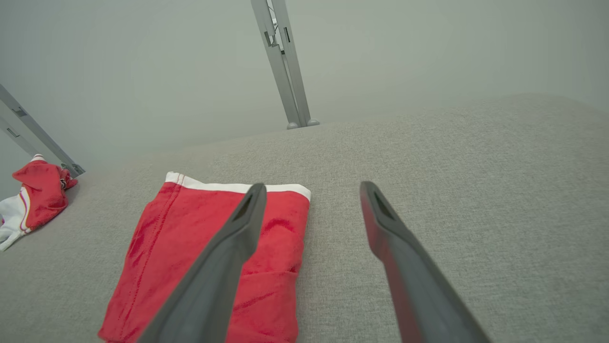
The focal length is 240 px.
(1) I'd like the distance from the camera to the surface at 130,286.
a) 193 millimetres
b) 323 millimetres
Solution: a
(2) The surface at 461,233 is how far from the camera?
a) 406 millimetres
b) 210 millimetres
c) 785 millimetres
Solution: b
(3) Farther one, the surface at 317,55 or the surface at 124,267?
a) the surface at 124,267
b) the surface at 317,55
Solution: b
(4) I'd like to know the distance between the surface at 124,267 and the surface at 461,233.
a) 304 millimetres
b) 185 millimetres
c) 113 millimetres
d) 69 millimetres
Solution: a
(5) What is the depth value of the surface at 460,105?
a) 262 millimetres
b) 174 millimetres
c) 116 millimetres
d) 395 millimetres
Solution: d
